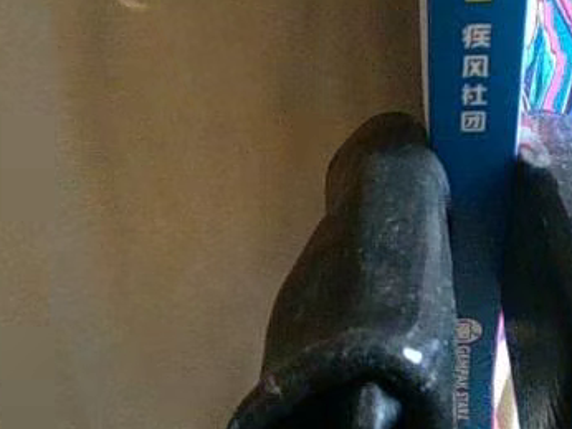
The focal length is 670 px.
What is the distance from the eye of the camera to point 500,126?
0.074 m

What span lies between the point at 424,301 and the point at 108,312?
60 mm

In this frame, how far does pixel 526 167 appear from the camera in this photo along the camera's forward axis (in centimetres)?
7.3

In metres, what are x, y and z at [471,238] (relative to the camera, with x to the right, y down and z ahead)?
(0.024, 0.003, 0.084)

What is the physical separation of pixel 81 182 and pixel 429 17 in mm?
53

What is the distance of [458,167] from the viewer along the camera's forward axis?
0.078 metres

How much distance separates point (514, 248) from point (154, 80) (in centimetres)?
5.2

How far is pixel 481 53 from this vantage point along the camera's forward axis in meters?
0.070

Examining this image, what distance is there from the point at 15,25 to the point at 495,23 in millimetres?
58

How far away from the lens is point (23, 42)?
0.086 meters

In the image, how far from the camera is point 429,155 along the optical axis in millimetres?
76

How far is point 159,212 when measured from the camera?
0.099 meters

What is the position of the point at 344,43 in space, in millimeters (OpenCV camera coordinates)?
(8, -23, 89)

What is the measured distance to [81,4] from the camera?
8.6 centimetres

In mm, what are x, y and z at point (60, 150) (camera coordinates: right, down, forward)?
(-30, -9, 93)

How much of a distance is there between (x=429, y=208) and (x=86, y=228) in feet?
0.176

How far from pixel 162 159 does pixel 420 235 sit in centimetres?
4.6

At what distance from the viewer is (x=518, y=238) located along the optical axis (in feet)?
0.245
